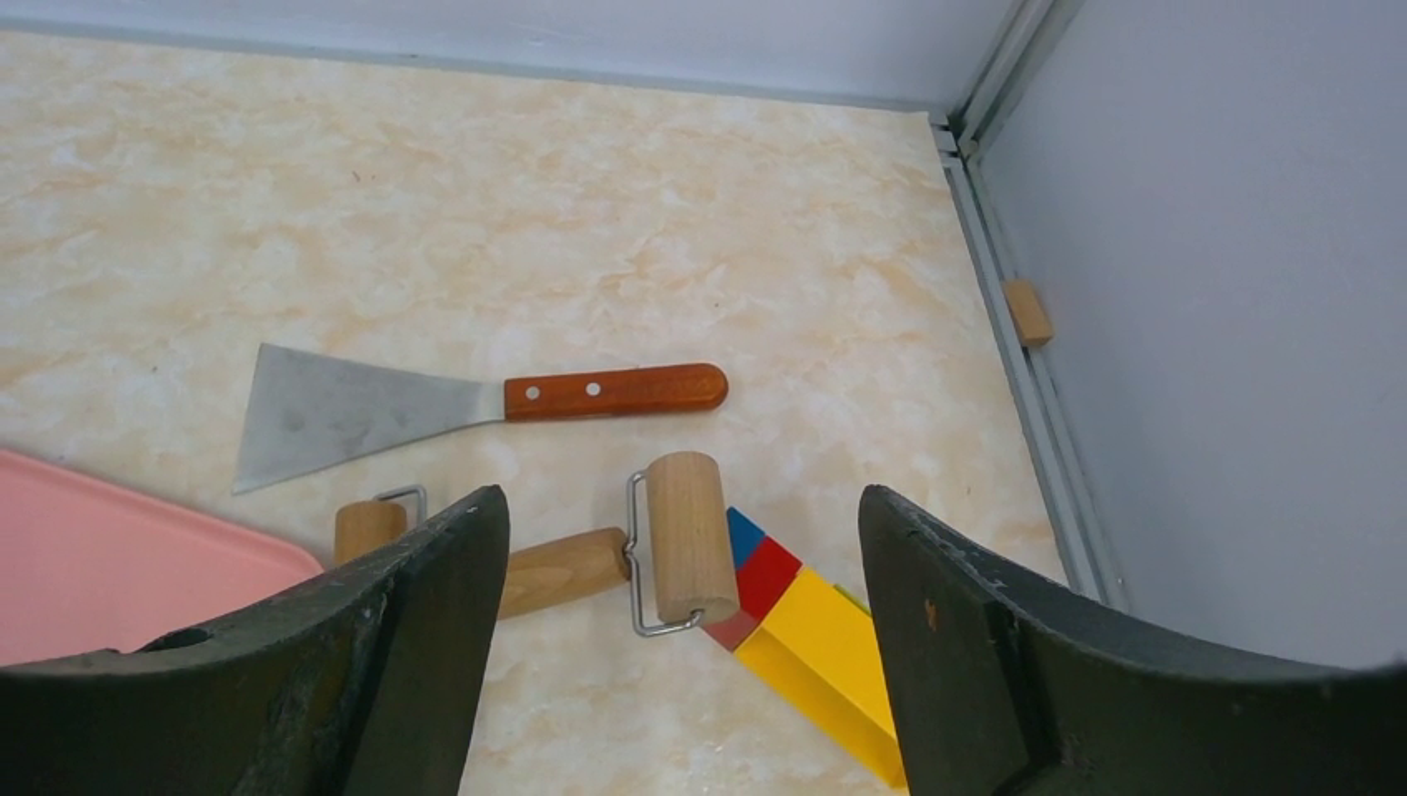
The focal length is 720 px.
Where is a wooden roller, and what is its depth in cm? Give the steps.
Pixel: (696, 581)
Opposite edges: (677, 454), (699, 610)
Size in the image = √((699 - 677)² + (610 - 454)²) = 158 px
Actual size ≈ 6.0 cm
Depth = focal length × actual size / size in the image = 720 × 6.0 / 158 = 27.3 cm
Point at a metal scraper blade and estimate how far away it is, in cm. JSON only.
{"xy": [334, 410], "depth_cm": 36.0}
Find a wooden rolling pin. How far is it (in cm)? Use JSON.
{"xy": [569, 567], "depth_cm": 27.4}
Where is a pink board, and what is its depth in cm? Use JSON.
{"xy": [125, 567], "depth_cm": 30.9}
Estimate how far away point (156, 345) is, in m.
0.362
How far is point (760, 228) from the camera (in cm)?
46.5
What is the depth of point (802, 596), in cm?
28.6
